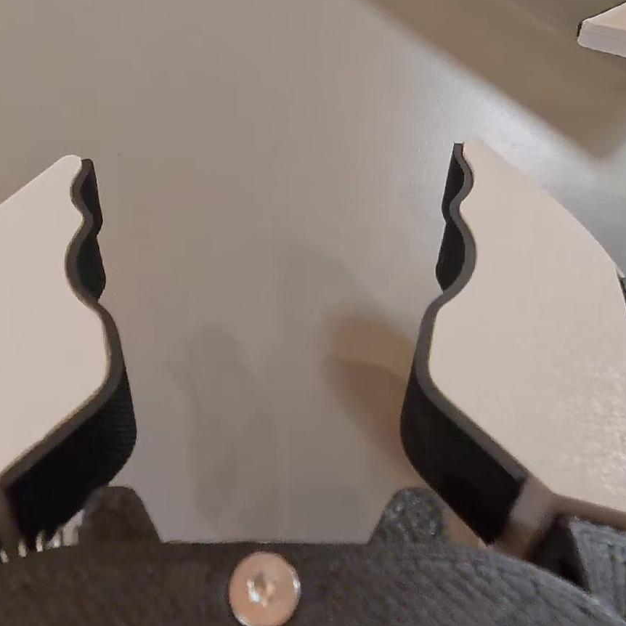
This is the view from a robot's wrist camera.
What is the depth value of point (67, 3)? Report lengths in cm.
I'd say 25.7 centimetres.
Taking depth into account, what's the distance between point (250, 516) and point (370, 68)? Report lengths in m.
~0.201 metres
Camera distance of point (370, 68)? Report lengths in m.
Close to 0.269 metres.
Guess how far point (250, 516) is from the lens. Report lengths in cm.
It's roughly 18.6 centimetres from the lens.
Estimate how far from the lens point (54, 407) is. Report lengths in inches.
Looks like 2.8 inches.
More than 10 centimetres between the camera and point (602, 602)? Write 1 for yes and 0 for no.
0
